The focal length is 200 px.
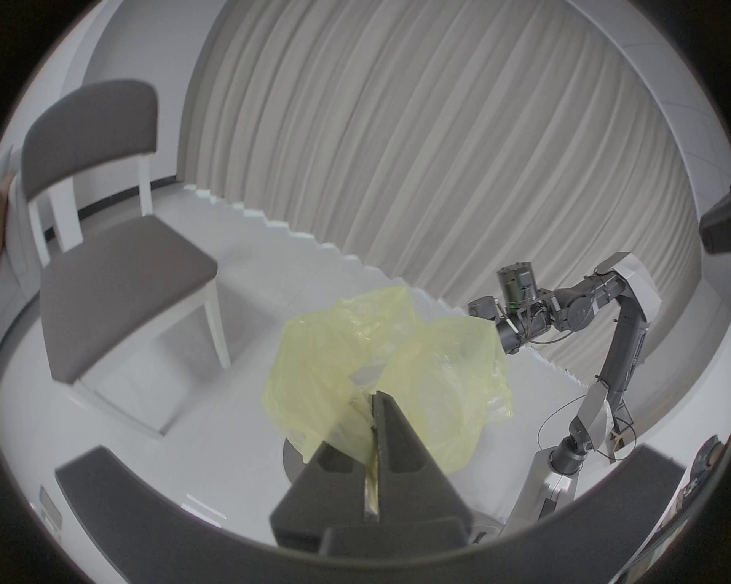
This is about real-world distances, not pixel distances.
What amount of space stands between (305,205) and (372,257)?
0.60 meters

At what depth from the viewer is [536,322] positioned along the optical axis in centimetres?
22.8

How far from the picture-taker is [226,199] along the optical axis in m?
1.29

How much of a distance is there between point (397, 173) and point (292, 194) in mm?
741

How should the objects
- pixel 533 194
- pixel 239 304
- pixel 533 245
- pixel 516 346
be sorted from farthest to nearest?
1. pixel 533 245
2. pixel 533 194
3. pixel 239 304
4. pixel 516 346

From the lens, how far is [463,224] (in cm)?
113.2

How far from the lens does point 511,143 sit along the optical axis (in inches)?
31.03

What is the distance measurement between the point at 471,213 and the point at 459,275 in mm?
440

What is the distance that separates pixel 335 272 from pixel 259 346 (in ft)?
2.23

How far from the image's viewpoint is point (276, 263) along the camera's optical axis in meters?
1.08

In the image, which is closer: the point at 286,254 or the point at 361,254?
the point at 286,254

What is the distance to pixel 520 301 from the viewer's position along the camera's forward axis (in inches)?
9.23

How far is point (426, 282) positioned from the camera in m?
1.45

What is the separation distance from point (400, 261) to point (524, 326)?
3.753ft

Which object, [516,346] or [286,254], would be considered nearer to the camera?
[516,346]

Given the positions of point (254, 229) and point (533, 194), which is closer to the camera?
point (533, 194)

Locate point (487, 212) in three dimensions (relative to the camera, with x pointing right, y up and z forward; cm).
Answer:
(76.2, 50.1, 105.3)

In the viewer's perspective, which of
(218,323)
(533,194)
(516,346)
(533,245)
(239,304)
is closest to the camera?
(516,346)

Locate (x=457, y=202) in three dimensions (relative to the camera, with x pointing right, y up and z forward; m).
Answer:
(0.573, 0.562, 1.088)

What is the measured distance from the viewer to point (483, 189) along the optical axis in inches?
38.67

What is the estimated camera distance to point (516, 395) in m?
1.03

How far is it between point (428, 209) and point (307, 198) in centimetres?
80.9

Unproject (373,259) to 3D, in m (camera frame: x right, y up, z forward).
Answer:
(0.062, 0.238, 1.401)
